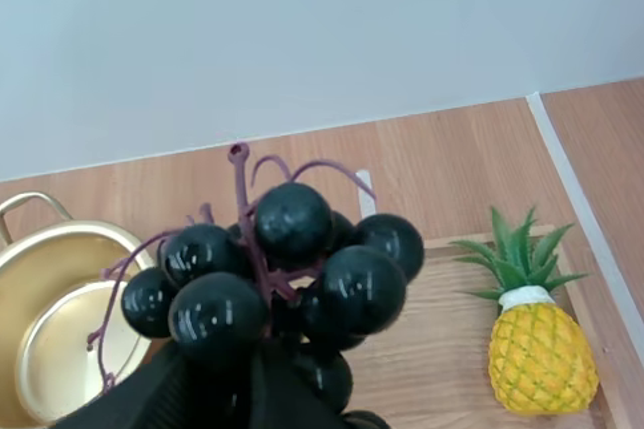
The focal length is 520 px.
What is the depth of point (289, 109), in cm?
48.3
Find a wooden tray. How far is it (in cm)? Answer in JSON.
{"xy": [419, 373], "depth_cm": 35.4}
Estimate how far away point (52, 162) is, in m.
0.532
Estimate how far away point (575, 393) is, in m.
0.281
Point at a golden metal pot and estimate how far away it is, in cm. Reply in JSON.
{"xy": [17, 368], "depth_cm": 41.5}
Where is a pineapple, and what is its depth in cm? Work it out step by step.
Position in the image: (540, 357)
Opposite edges: (511, 230), (555, 414)
Span in the image = sqrt((555 - 511)^2 + (414 - 230)^2) = 189 px
Real span ≈ 11.2 cm
Distance from the camera = focal length * real span / span in the image = 520 * 11.2 / 189 = 30.8 cm
